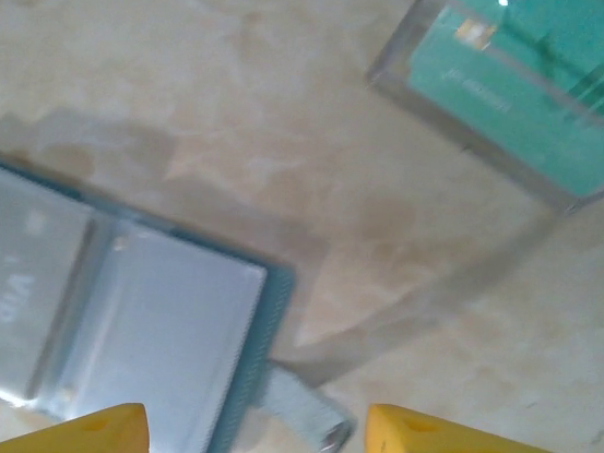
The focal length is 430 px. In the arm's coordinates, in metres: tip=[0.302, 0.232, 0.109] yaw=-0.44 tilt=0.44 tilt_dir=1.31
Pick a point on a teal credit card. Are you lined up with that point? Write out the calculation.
Teal credit card: pixel (517, 85)
Going straight down, the gripper lands at: (273, 341)
Error right in the picture ≈ 0.090 m
Error up in the picture ≈ 0.099 m
Picture right, in the arm's axes = (cos(yaw), sin(yaw)) = (cos(-0.44), sin(-0.44)) = (0.905, -0.426)
Picture up, in the arm's axes = (-sin(yaw), cos(yaw)) = (0.426, 0.905)
Move = error right × picture right + error up × picture up = 0.090 × (0.905, -0.426) + 0.099 × (0.426, 0.905) = (0.124, 0.051) m
New position = tip + move = (0.302, 0.232) + (0.124, 0.051) = (0.426, 0.283) m
Distance to move = √(0.124² + 0.051²) = 0.134 m
Lined up (within 0.02 m)? 0.134 ≥ 0.02, so no
